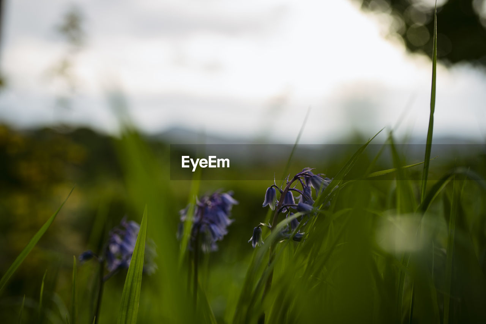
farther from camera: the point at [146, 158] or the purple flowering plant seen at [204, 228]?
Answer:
The purple flowering plant seen at [204, 228]
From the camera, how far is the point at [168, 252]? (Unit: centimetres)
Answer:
21.7 cm
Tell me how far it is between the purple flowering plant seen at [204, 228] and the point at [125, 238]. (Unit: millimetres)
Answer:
146 mm
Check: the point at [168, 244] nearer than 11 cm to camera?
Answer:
No
